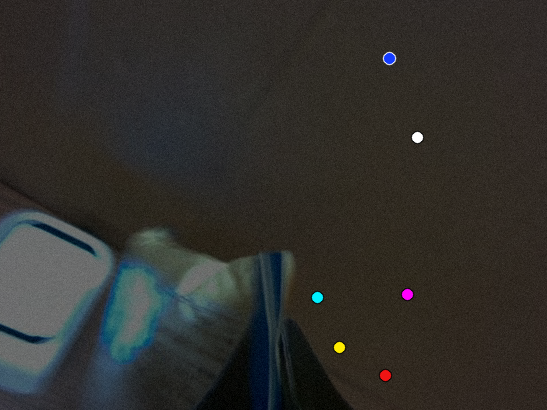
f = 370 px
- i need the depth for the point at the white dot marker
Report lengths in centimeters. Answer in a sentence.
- The point at the white dot marker is at a depth of 24.1 cm.
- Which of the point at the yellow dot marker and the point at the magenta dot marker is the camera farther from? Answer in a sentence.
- Checking the point at the yellow dot marker against the point at the magenta dot marker, the farther from the camera turns out to be the point at the yellow dot marker.
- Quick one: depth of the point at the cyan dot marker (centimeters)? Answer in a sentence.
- The distance from the camera to the point at the cyan dot marker comes out to 38.7 cm.
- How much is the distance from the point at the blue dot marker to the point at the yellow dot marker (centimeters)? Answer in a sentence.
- Measured in 3D, the distance from the point at the blue dot marker to the point at the yellow dot marker is 33.9 cm.
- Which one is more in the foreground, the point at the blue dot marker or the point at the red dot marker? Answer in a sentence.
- Between the point at the blue dot marker and the point at the red dot marker, the lens is nearest to the point at the blue dot marker.
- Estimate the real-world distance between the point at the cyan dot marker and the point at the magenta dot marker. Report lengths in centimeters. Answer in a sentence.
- The segment joining the point at the cyan dot marker and the point at the magenta dot marker has a length of 9.1 cm.
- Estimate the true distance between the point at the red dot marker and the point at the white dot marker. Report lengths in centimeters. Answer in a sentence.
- Measured point to point, the point at the red dot marker and the point at the white dot marker are 32.7 cm apart.
